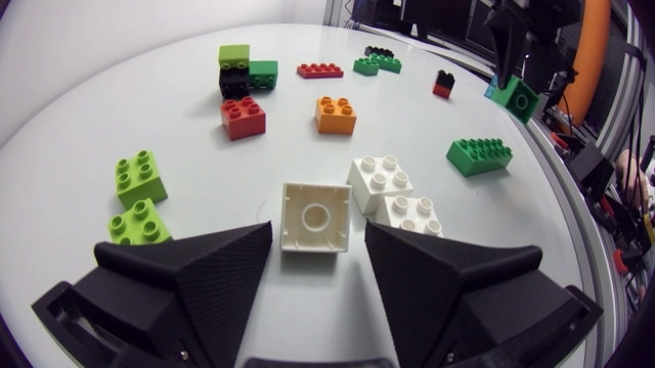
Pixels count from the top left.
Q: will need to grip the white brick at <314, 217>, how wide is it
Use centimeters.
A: 3.1 centimeters.
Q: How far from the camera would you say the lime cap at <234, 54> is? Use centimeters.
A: 20.0 centimeters.
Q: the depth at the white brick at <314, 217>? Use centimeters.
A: 10.5 centimeters.
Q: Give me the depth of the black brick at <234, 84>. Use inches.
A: 8.4 inches.
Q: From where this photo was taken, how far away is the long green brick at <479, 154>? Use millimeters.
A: 181 millimeters.
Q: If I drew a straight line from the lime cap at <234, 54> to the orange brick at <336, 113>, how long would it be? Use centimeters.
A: 11.7 centimeters.
